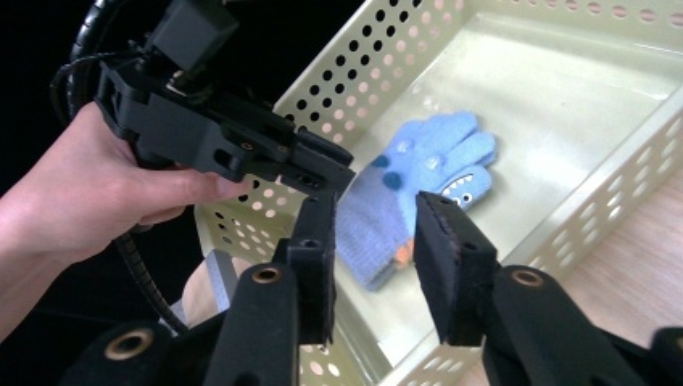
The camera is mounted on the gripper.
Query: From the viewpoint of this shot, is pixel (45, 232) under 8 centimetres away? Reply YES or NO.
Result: NO
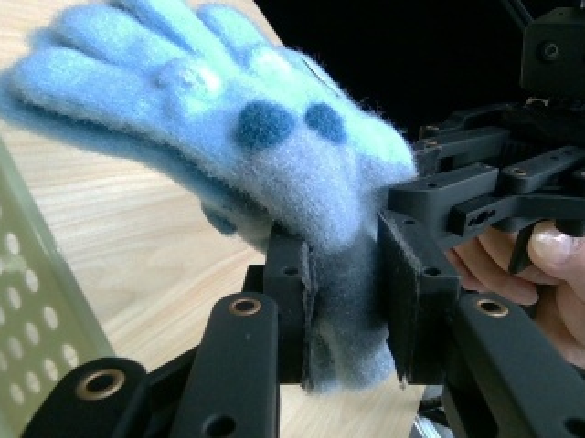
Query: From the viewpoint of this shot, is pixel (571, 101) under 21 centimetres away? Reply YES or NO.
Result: YES
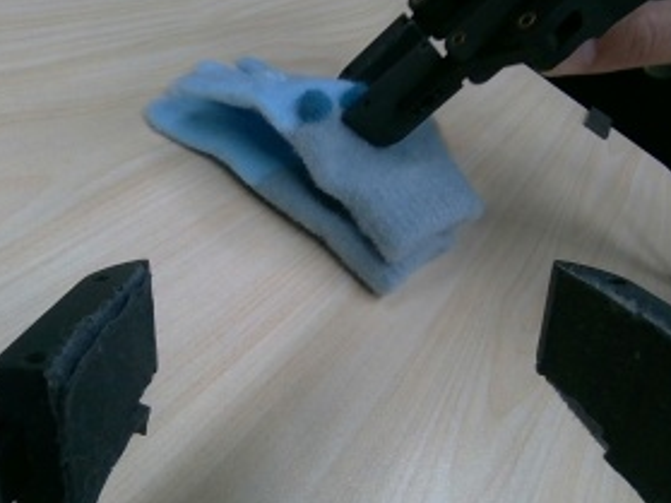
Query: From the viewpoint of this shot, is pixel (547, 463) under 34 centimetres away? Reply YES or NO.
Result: YES
